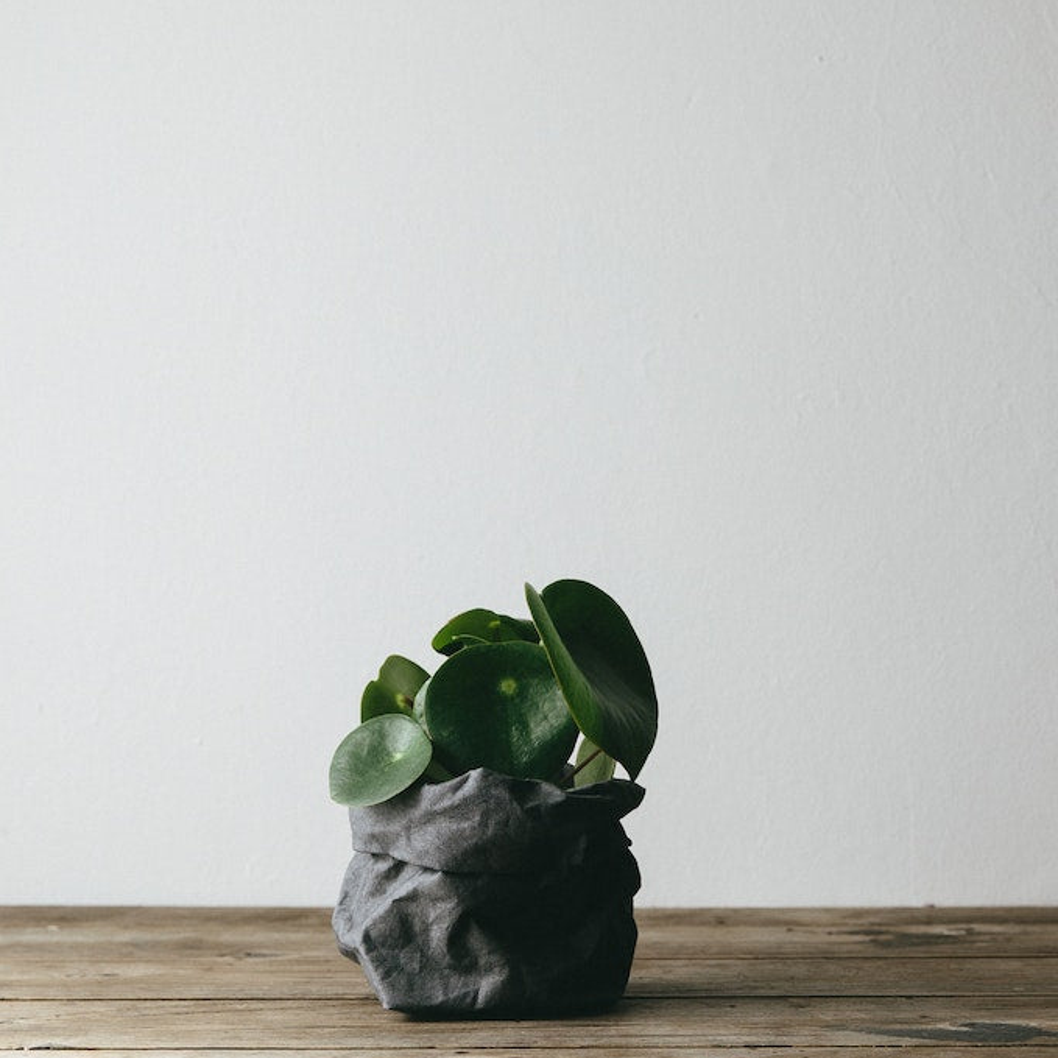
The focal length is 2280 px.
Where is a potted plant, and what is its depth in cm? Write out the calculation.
Pixel: (500, 811)
Edges: (451, 1013), (553, 583)
Apparent size = √((553 − 451)² + (1013 − 583)²) = 442 px
Physical size ≈ 18.8 cm
Depth = focal length × physical size / apparent size = 2280 × 18.8 / 442 = 97.0 cm
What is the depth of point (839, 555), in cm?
126.2
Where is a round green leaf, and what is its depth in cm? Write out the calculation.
Pixel: (599, 667)
Edges: (557, 580), (642, 764)
Apparent size = √((642 − 557)² + (764 − 580)²) = 203 px
Physical size ≈ 8.9 cm
Depth = focal length × physical size / apparent size = 2280 × 8.9 / 203 = 100.0 cm
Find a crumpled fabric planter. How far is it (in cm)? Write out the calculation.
Pixel: (491, 895)
Edges: (335, 910), (638, 885)
Apparent size = √((638 − 335)² + (910 − 885)²) = 304 px
Physical size ≈ 12.8 cm
Depth = focal length × physical size / apparent size = 2280 × 12.8 / 304 = 96.0 cm
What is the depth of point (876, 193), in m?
1.269
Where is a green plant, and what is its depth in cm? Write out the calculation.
Pixel: (507, 701)
Edges: (332, 758), (644, 661)
Apparent size = √((644 − 332)² + (758 − 661)²) = 327 px
Physical size ≈ 14.0 cm
Depth = focal length × physical size / apparent size = 2280 × 14.0 / 327 = 97.6 cm
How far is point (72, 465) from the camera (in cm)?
128.0
